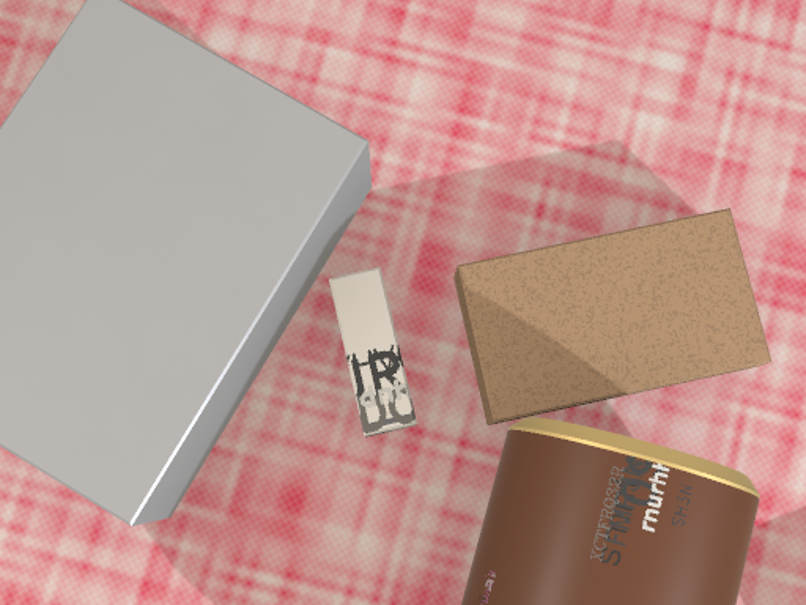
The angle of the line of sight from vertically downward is 9°.
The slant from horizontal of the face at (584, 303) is 0°.
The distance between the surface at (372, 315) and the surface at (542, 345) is 5 cm.
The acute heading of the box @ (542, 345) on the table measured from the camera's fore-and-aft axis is 74°.
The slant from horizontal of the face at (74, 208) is 0°.
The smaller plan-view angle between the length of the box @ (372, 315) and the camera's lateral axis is 77°.
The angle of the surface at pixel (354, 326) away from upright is 90°.
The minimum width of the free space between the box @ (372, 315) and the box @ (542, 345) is 2 cm.
